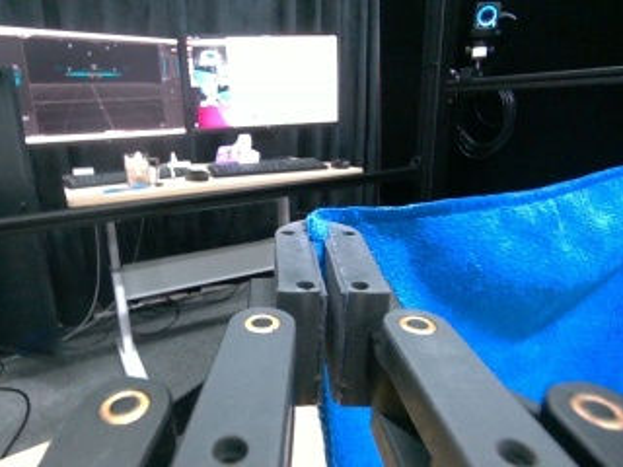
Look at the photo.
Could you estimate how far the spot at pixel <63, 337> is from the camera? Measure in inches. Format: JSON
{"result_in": 67.9}
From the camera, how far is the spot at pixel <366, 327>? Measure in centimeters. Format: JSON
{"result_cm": 8.1}
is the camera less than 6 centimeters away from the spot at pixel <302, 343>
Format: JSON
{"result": false}
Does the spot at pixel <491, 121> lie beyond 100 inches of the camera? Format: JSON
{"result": false}
